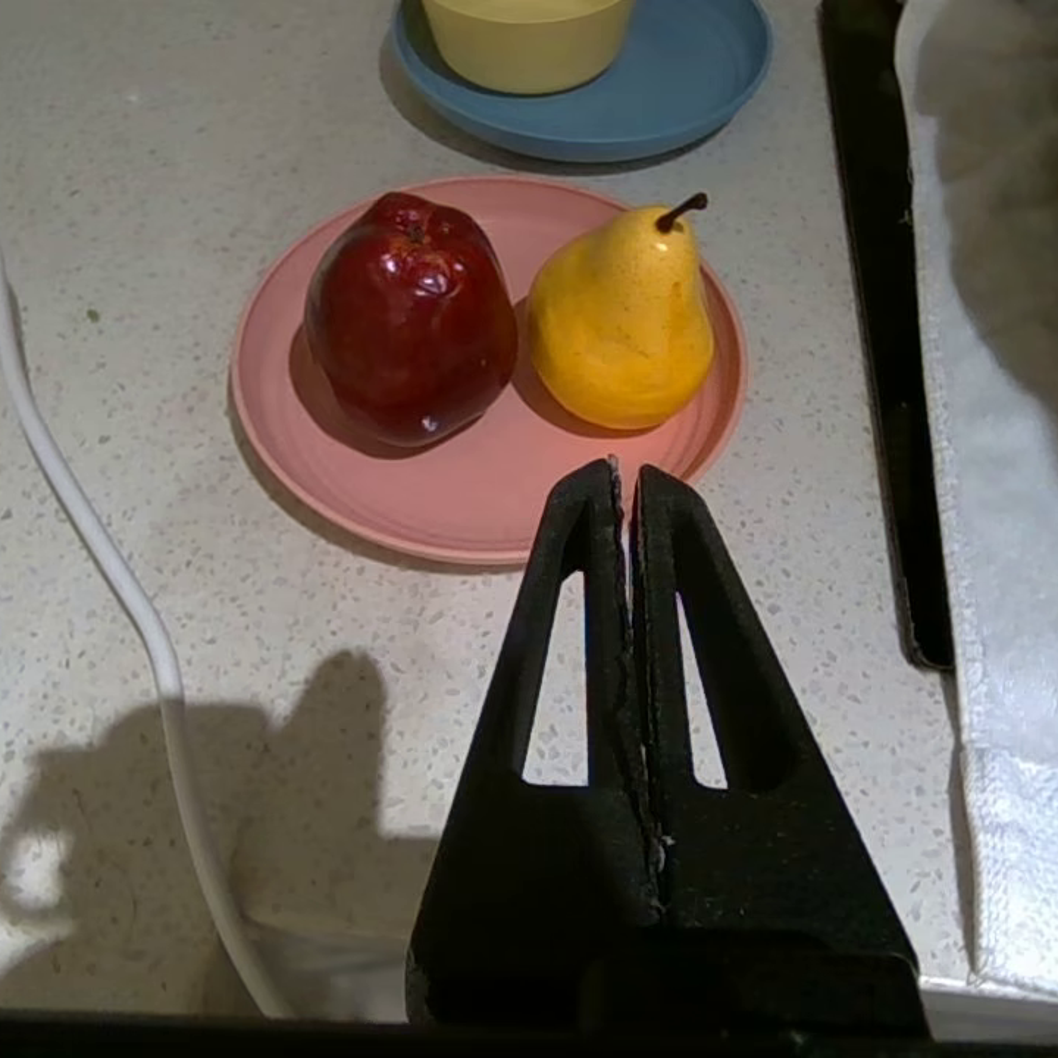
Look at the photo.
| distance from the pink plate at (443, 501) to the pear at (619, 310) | 3.5 in |
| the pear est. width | 2.5 in |
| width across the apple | 2.8 in |
